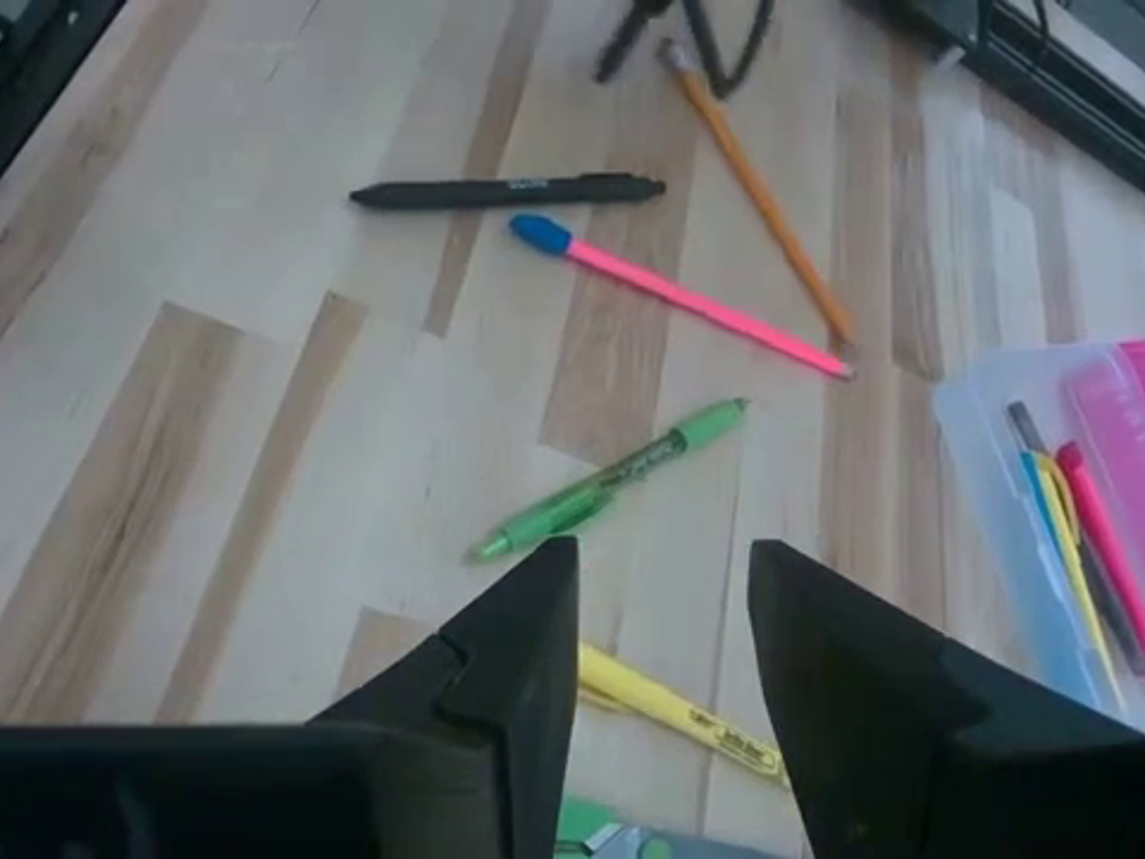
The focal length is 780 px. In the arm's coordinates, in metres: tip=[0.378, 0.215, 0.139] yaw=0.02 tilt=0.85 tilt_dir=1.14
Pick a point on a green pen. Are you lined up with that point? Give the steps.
Green pen: at (604, 490)
Going straight down, the gripper lands at: (399, 662)
Offset right in the image ≈ 0.068 m
Offset up in the image ≈ 0.065 m
Image right, in the arm's axes = (cos(yaw), sin(yaw)) = (cos(0.02), sin(0.02)) = (1.000, 0.020)
Image up, in the arm's axes = (-sin(yaw), cos(yaw)) = (-0.020, 1.000)
Move = offset right × image right + offset up × image up = 0.068 × (1.000, 0.020) + 0.065 × (-0.020, 1.000) = (0.067, 0.066) m
Target = tip + move = (0.378, 0.215) + (0.067, 0.066) = (0.445, 0.281) m
Length of the move = √(0.067² + 0.066²) = 0.094 m
Lined up (within 0.02 m)? 0.094 ≥ 0.02, so no
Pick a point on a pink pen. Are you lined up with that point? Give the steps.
Pink pen: at (673, 292)
Going straight down, the gripper lands at: (399, 662)
Offset right in the image ≈ 0.103 m
Offset up in the image ≈ 0.160 m
Image right, in the arm's axes = (cos(yaw), sin(yaw)) = (cos(0.02), sin(0.02)) = (1.000, 0.020)
Image up, in the arm's axes = (-sin(yaw), cos(yaw)) = (-0.020, 1.000)
Move = offset right × image right + offset up × image up = 0.103 × (1.000, 0.020) + 0.160 × (-0.020, 1.000) = (0.100, 0.162) m
Target = tip + move = (0.378, 0.215) + (0.100, 0.162) = (0.478, 0.377) m
Length of the move = √(0.100² + 0.162²) = 0.190 m
Lined up (within 0.02 m)? 0.190 ≥ 0.02, so no
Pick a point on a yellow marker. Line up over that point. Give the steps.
Yellow marker: at (673, 717)
Going straight down, the gripper lands at: (399, 662)
Offset right in the image ≈ 0.095 m
Offset up in the image ≈ -0.014 m
Image right, in the arm's axes = (cos(yaw), sin(yaw)) = (cos(0.02), sin(0.02)) = (1.000, 0.020)
Image up, in the arm's axes = (-sin(yaw), cos(yaw)) = (-0.020, 1.000)
Move = offset right × image right + offset up × image up = 0.095 × (1.000, 0.020) + (-0.014) × (-0.020, 1.000) = (0.095, -0.012) m
Target = tip + move = (0.378, 0.215) + (0.095, -0.012) = (0.473, 0.203) m
Length of the move = √(0.095² + (-0.012)²) = 0.096 m
Lined up already (within 0.02 m)? 0.096 ≥ 0.02, so no
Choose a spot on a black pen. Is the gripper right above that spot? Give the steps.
Black pen: at (509, 189)
Going straight down, the gripper lands at: (399, 662)
Offset right in the image ≈ 0.025 m
Offset up in the image ≈ 0.184 m
Image right, in the arm's axes = (cos(yaw), sin(yaw)) = (cos(0.02), sin(0.02)) = (1.000, 0.020)
Image up, in the arm's axes = (-sin(yaw), cos(yaw)) = (-0.020, 1.000)
Move = offset right × image right + offset up × image up = 0.025 × (1.000, 0.020) + 0.184 × (-0.020, 1.000) = (0.021, 0.184) m
Target = tip + move = (0.378, 0.215) + (0.021, 0.184) = (0.399, 0.399) m
Length of the move = √(0.021² + 0.184²) = 0.185 m
Lined up (within 0.02 m)? 0.185 ≥ 0.02, so no
